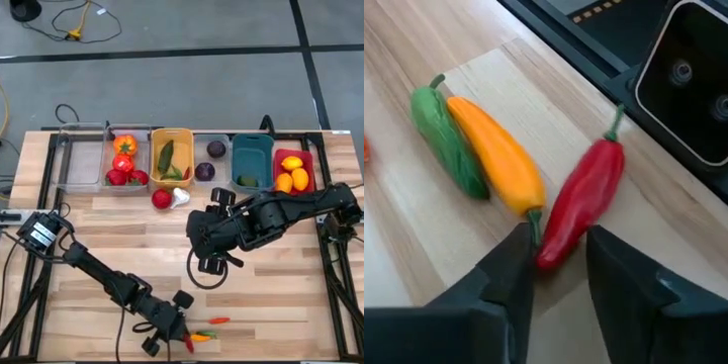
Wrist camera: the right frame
depth at the red chili at (x=583, y=197):
111 millimetres.
the point at (x=480, y=116) depth (from camera):
122 millimetres.
distance camera to the point at (x=409, y=302):
101 millimetres.
the point at (x=383, y=208) range from camera:
116 millimetres.
